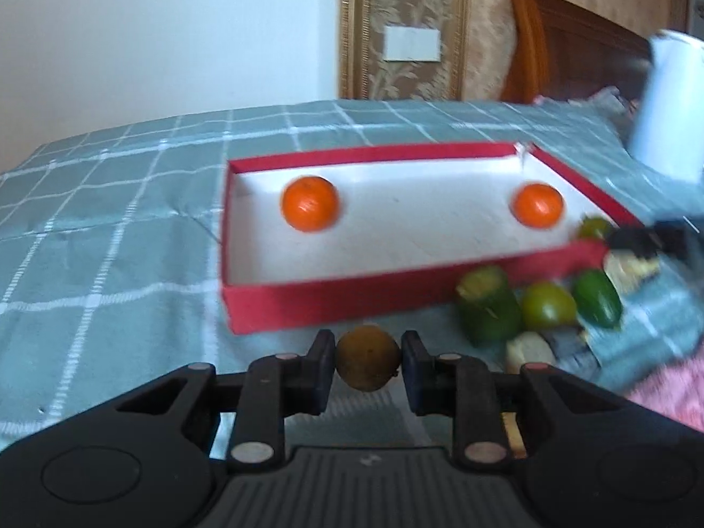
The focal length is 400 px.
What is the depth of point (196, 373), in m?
0.089
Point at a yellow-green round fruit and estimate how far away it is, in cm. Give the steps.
Position in the image: (367, 351)
Edge pixels: (343, 380), (389, 334)
Apparent size = √((389 - 343)² + (380 - 334)²) = 65 px
Actual size ≈ 2.2 cm
Depth = focal length · actual size / apparent size = 400 · 2.2 / 65 = 13.5 cm
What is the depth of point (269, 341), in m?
0.205
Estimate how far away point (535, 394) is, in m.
0.079
